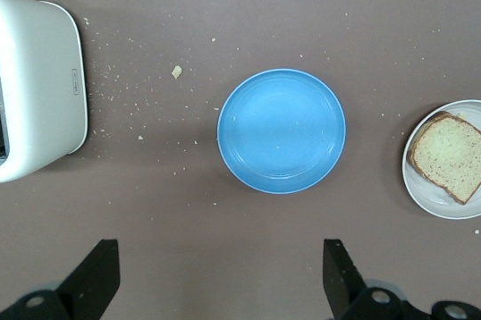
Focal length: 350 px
Should the hand be moved left or right to match up with the plate at pixel (282, 130)? Answer: right
Must the jaws be moved left so they line up with the toaster? Answer: yes
From the tips of the fingers, how far forward along the approach axis is the toaster? A rough figure will do. Answer: 23 cm
